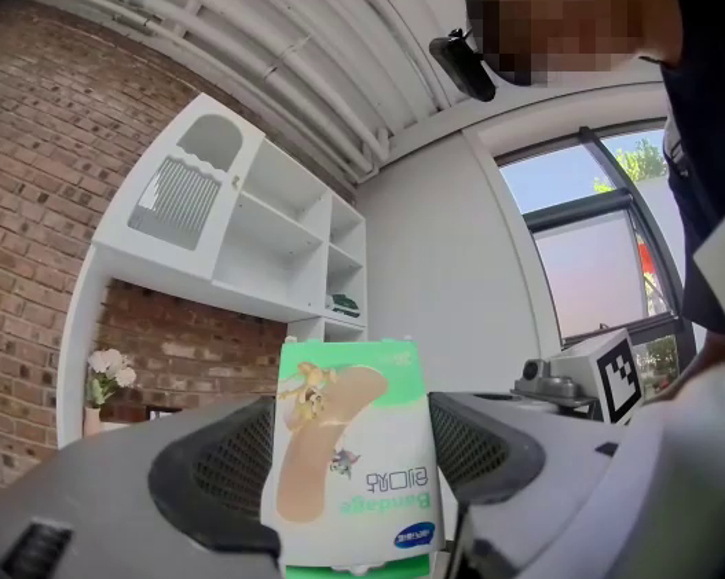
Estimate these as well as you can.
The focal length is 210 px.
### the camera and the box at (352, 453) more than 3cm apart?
yep

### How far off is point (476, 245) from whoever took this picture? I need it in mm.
I'd say 1093mm.

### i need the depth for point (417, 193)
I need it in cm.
About 144.6cm from the camera.

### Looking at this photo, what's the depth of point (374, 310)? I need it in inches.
The depth is 52.1in.

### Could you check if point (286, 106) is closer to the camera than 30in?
nope

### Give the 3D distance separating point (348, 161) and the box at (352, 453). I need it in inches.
That's roughly 74.0in.

